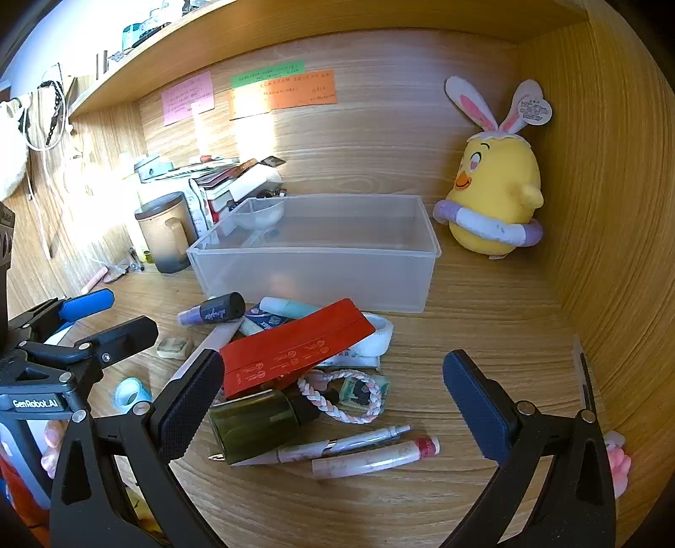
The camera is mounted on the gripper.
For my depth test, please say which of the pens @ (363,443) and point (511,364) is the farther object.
point (511,364)
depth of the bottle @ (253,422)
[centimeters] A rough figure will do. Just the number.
14
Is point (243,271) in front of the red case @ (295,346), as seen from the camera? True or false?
False
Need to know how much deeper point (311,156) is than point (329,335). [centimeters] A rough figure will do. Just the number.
22
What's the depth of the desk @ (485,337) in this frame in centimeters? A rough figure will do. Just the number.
22
